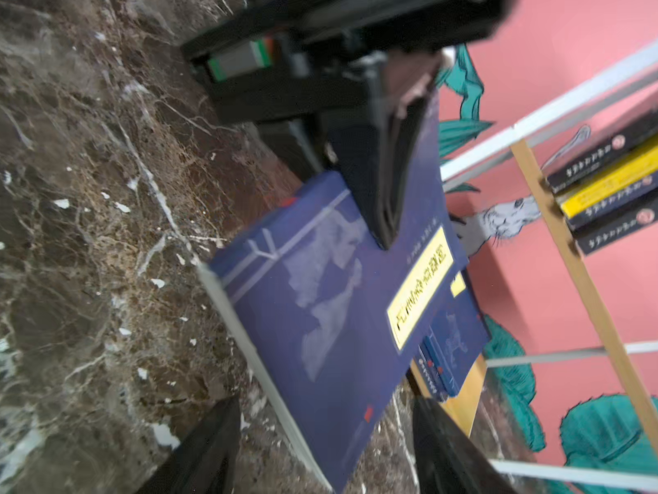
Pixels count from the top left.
Question: The point at (180, 194) to the point at (102, 30), how far?
a: 26.2 cm
b: 14.2 cm
Answer: b

Question: Judging from the image, how far is the point at (472, 470) from the point at (454, 450) in cm?
Answer: 0.6 cm

Question: i need the depth for the point at (180, 194)
a: 38.0 cm
b: 13.4 cm
c: 22.6 cm
Answer: c

Question: If you measured from the camera, would the point at (472, 470) or the point at (54, 329) be closer?
a: the point at (472, 470)
b: the point at (54, 329)
Answer: a

